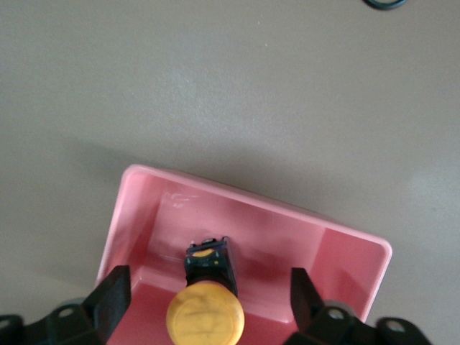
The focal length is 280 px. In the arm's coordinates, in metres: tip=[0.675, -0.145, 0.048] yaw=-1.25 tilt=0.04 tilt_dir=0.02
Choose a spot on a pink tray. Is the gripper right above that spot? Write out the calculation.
Pink tray: pixel (251, 200)
Going straight down, the gripper lands at: (213, 274)
Offset right in the image ≈ 0.022 m
Offset up in the image ≈ 0.047 m
Image right, in the arm's axes = (cos(yaw), sin(yaw)) = (cos(-1.25), sin(-1.25)) = (0.315, -0.949)
Image up, in the arm's axes = (-sin(yaw), cos(yaw)) = (0.949, 0.315)
Move = offset right × image right + offset up × image up = 0.022 × (0.315, -0.949) + 0.047 × (0.949, 0.315) = (0.052, -0.006) m
Target = tip + move = (0.675, -0.145) + (0.052, -0.006) = (0.727, -0.151) m
Length of the move = √(0.052² + (-0.006)²) = 0.052 m
Lined up (within 0.02 m)? 0.052 ≥ 0.02, so no
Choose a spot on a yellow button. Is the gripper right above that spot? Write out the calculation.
Yellow button: pixel (205, 315)
Going straight down, the gripper lands at: (213, 274)
Offset right in the image ≈ -0.003 m
Offset up in the image ≈ -0.006 m
Image right, in the arm's axes = (cos(yaw), sin(yaw)) = (cos(-1.25), sin(-1.25)) = (0.315, -0.949)
Image up, in the arm's axes = (-sin(yaw), cos(yaw)) = (0.949, 0.315)
Move = offset right × image right + offset up × image up = -0.003 × (0.315, -0.949) + (-0.006) × (0.949, 0.315) = (-0.007, 0.001) m
Target = tip + move = (0.675, -0.145) + (-0.007, 0.001) = (0.668, -0.144) m
Length of the move = √((-0.007)² + 0.001²) = 0.007 m
Lined up (within 0.02 m)? 0.007 < 0.02, so yes
